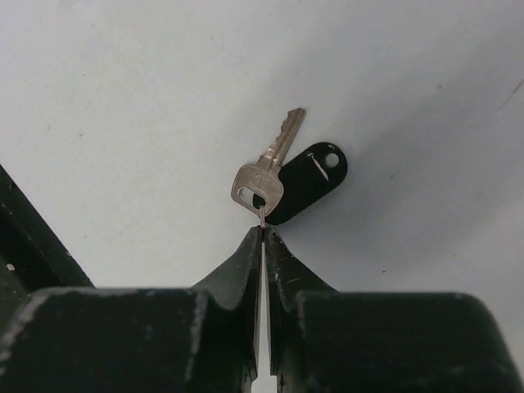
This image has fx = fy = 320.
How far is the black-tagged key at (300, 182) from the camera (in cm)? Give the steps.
Actual size: about 2.2 cm
Edge pixels: (287, 163), (314, 202)
Apparent size = sqrt((314 - 287)^2 + (202 - 163)^2) = 47 px
Depth = focal length * actual size / apparent size = 320 * 2.2 / 47 = 15.0 cm
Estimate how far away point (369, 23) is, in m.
0.136
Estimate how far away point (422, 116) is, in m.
0.134
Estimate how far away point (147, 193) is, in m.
0.172
